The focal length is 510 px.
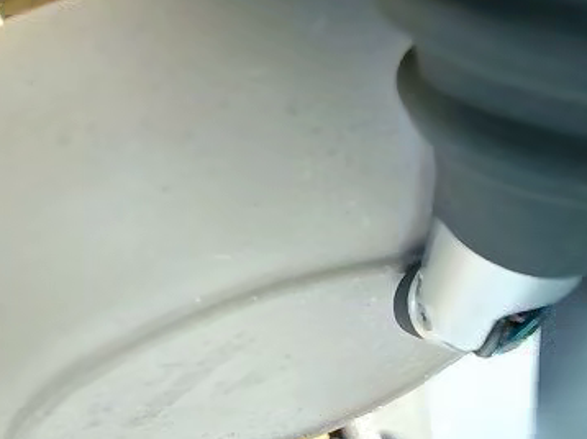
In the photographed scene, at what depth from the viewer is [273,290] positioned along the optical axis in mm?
85

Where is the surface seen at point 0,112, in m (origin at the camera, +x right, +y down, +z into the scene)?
(-0.041, -0.015, 0.073)

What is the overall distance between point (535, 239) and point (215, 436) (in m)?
0.106

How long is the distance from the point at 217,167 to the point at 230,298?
2.1 cm

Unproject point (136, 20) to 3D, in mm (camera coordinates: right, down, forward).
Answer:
(-22, -28, 72)

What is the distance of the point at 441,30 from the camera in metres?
0.061

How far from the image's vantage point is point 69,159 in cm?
7.4

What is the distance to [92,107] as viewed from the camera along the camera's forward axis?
0.074 metres

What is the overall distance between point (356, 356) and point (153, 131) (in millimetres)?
80

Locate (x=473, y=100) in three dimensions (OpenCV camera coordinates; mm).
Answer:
(24, -16, 66)

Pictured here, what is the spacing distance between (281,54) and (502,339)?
0.072 meters

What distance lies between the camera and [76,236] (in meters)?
0.076

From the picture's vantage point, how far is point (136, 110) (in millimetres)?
74

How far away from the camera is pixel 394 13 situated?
0.213ft

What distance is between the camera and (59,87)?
0.073 meters

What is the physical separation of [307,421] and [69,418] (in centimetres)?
8.1

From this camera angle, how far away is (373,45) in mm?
74

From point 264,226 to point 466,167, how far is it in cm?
3.2
